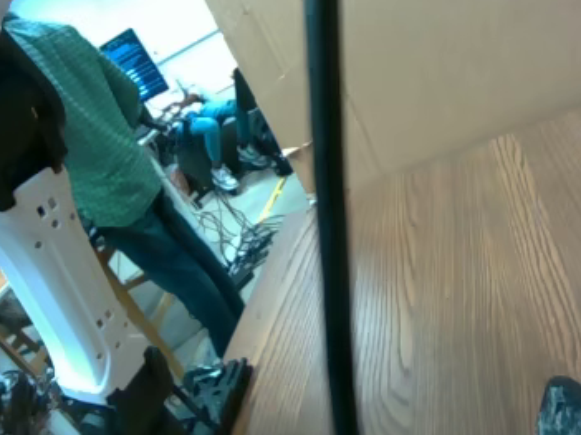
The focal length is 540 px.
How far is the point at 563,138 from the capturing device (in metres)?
0.748

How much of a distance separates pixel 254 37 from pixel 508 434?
695mm

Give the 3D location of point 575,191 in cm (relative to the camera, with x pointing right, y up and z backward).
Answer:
(34.0, 3.2, -63.3)

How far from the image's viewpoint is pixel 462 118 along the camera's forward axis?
34.32 inches

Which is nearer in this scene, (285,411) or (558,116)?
(285,411)

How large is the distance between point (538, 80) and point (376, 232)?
353 mm

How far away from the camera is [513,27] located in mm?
785

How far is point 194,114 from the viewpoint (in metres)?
3.794

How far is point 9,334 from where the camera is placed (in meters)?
1.940

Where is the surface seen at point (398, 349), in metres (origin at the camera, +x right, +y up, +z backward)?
(0.110, -0.135, -0.550)

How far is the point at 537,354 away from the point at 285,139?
0.610 metres

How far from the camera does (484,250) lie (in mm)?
620

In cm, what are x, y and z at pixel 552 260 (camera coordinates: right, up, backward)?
(27.2, -4.5, -55.3)

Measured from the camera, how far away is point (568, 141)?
2.405 feet

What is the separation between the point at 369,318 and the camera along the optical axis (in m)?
0.614

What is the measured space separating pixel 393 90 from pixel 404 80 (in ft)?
0.081

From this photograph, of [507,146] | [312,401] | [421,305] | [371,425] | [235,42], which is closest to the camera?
[371,425]

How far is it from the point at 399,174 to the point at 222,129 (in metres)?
2.979

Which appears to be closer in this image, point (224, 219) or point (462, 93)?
point (462, 93)

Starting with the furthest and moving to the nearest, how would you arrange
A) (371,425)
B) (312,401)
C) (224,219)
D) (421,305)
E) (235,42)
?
(224,219) > (235,42) > (421,305) > (312,401) > (371,425)

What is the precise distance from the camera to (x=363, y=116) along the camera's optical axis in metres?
0.908

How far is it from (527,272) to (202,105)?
3537 mm

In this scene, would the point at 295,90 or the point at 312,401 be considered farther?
the point at 295,90
